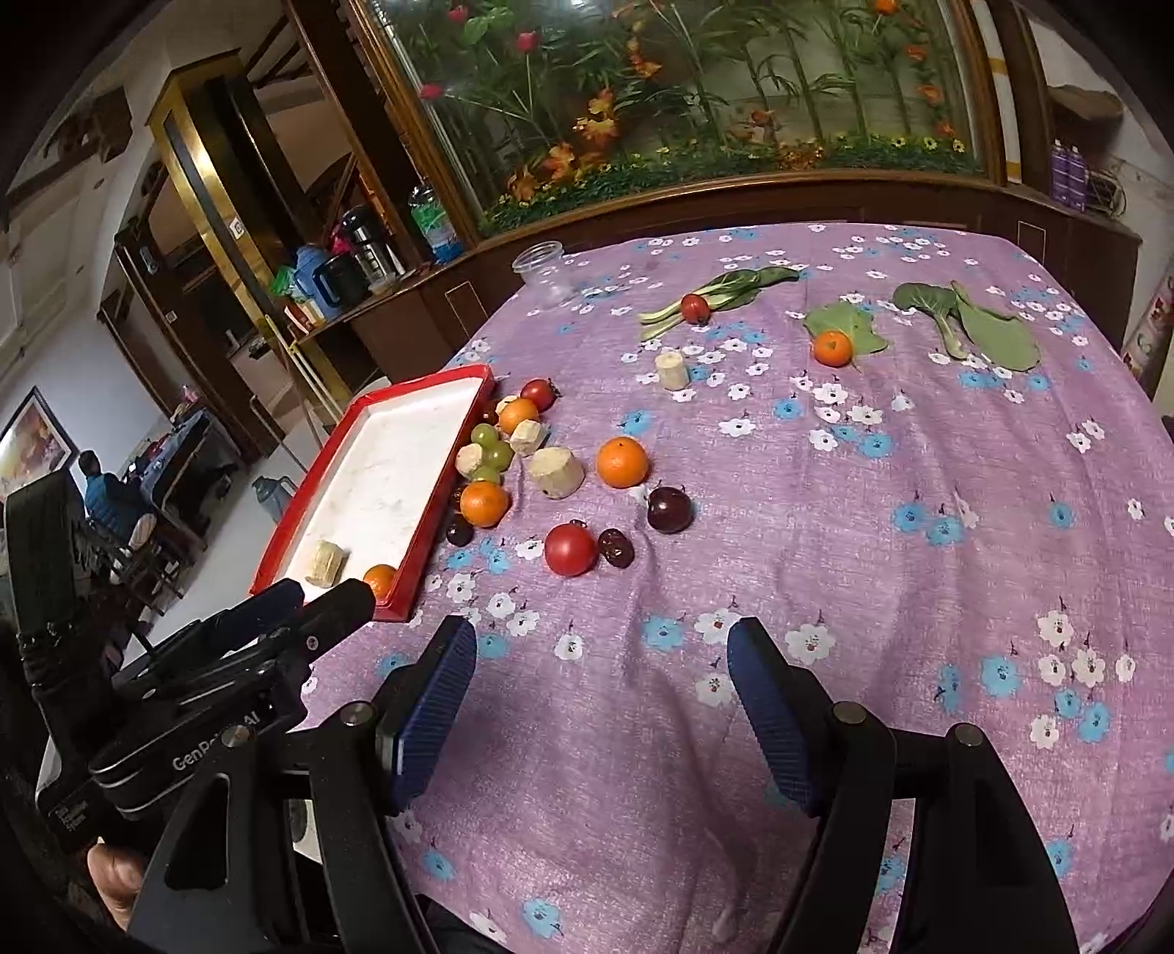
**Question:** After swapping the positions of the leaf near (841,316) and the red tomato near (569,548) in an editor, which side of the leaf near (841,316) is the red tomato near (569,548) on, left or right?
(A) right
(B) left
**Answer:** (A) right

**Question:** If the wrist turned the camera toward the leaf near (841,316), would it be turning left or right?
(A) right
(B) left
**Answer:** (A) right

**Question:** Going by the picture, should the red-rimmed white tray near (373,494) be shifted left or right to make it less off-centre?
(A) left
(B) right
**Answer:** (B) right

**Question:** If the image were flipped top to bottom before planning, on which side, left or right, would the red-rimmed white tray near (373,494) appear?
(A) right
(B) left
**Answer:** (B) left

